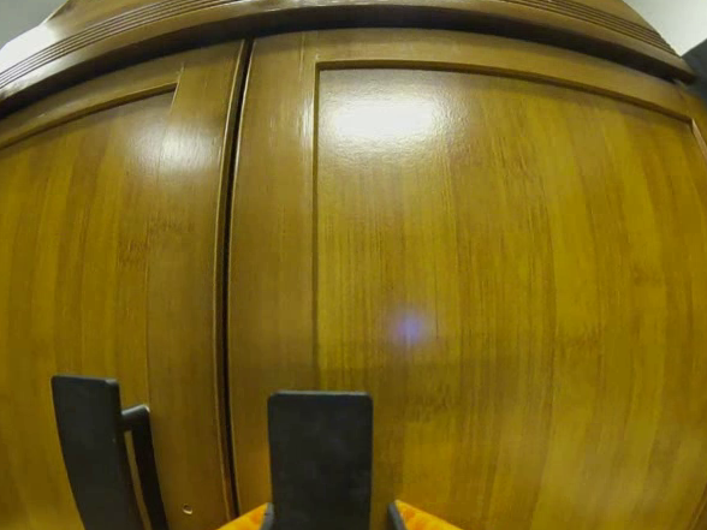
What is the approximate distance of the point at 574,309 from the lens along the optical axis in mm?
133

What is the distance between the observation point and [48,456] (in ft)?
0.404

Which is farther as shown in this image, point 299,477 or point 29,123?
point 29,123

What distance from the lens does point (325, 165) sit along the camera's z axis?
14.3cm

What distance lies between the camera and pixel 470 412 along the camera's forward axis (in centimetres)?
12.5

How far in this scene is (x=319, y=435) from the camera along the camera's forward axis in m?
0.102

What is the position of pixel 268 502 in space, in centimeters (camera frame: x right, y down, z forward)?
(-2.9, 9.6, 11.0)

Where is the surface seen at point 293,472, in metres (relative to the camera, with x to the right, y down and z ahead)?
(-0.017, 0.070, 0.098)

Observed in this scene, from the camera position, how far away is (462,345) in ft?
0.427

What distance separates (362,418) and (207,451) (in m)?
0.062

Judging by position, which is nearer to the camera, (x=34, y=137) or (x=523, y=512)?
(x=523, y=512)

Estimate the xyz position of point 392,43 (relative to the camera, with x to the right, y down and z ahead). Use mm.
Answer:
(21, -121, 155)

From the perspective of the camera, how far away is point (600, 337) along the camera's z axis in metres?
0.130

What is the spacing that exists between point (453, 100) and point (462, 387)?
13.3 centimetres

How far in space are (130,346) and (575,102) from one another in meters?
0.241

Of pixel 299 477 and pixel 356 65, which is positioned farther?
pixel 356 65

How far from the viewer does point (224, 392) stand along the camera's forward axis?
12.3cm

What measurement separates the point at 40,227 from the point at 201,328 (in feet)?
0.386

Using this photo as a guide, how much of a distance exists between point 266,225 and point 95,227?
85 millimetres

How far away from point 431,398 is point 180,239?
0.114 m

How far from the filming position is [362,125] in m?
0.147
